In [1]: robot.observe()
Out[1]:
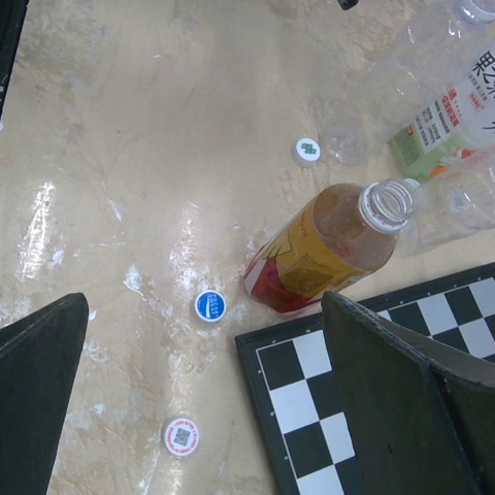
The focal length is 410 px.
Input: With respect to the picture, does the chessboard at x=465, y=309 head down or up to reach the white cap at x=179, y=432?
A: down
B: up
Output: A
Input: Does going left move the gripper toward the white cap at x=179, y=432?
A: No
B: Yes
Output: B
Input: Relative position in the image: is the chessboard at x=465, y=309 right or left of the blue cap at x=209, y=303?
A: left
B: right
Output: B
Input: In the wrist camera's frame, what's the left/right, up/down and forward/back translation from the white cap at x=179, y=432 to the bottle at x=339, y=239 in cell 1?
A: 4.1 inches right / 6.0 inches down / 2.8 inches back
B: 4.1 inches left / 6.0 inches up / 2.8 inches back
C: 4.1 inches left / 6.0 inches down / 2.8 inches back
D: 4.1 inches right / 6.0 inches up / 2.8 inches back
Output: D
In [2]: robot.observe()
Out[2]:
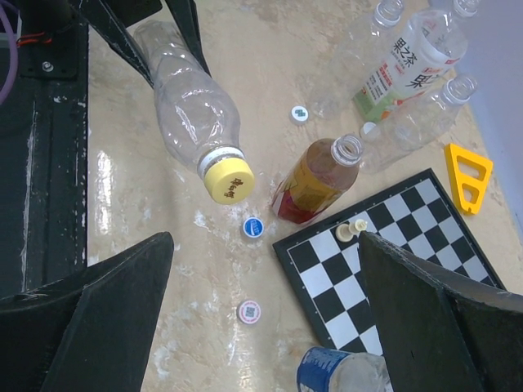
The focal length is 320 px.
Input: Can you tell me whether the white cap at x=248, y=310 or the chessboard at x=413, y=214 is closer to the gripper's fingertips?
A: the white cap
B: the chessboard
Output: A
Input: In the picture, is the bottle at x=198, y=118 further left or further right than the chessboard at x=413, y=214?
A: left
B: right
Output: A
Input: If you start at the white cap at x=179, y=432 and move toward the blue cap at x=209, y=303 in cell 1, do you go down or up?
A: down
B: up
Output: B
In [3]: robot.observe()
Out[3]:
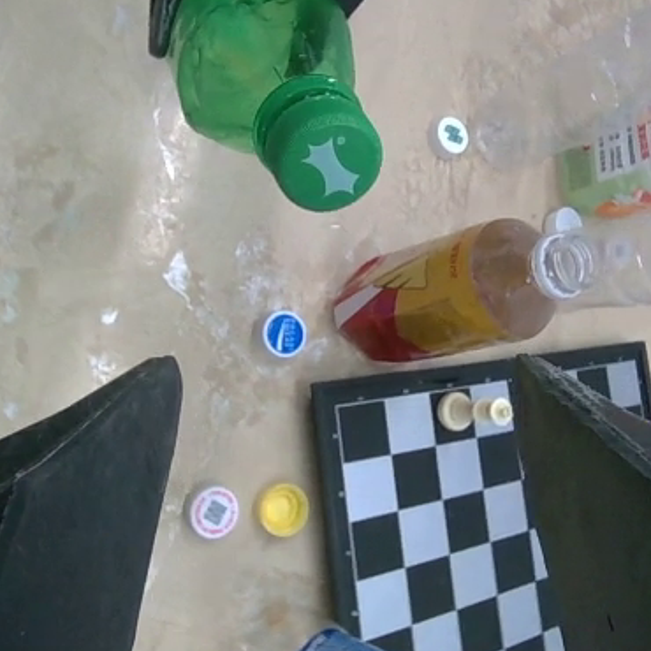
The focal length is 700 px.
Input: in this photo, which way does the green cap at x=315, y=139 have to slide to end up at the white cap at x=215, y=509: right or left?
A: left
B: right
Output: A
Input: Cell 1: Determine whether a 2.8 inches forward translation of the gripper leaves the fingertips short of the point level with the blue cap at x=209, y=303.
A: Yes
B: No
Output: A
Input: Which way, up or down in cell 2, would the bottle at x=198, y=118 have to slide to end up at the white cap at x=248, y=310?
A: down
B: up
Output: A
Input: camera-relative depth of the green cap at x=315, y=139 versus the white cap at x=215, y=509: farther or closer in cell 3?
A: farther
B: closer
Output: B
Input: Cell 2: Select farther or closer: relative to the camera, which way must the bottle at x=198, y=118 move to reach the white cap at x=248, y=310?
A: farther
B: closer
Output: A
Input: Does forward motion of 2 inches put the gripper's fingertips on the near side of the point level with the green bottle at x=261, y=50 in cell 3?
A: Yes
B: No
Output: A
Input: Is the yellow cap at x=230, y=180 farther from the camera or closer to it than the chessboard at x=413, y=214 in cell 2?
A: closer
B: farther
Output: A
